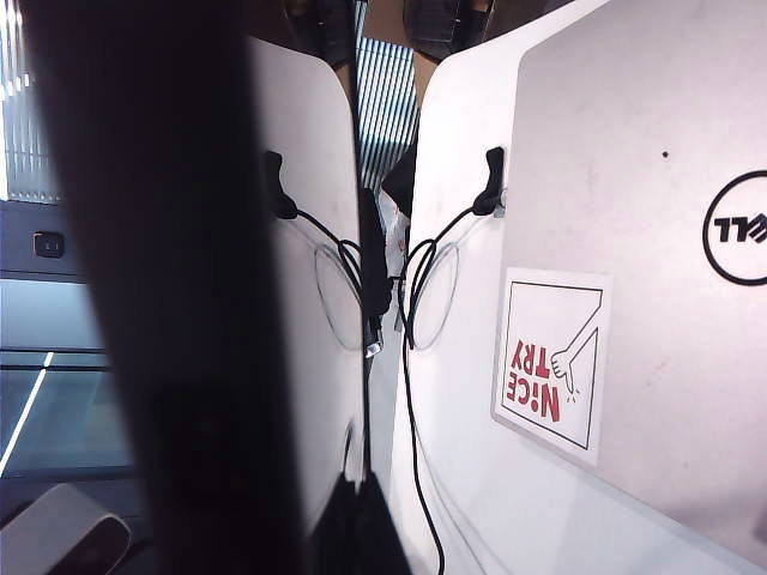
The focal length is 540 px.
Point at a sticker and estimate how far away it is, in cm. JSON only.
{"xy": [555, 312], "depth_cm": 28.9}
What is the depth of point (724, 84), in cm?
20.3
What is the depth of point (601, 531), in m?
0.274
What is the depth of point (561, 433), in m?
0.280
